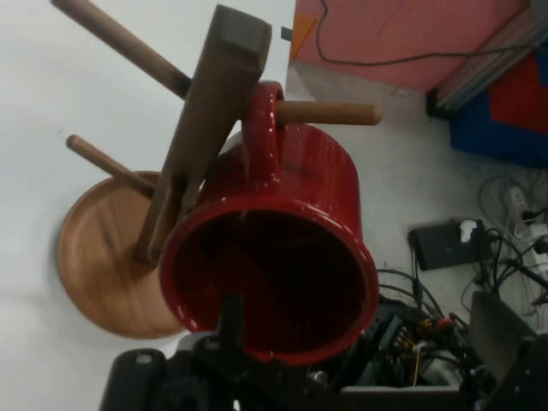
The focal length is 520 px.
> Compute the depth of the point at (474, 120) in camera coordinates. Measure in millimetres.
1304 millimetres
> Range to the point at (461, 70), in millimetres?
1282 millimetres
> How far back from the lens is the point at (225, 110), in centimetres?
21.8 centimetres
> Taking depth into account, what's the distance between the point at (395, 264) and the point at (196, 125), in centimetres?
102.8 centimetres
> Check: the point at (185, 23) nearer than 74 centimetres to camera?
yes
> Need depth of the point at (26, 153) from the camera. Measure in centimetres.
46.1 centimetres
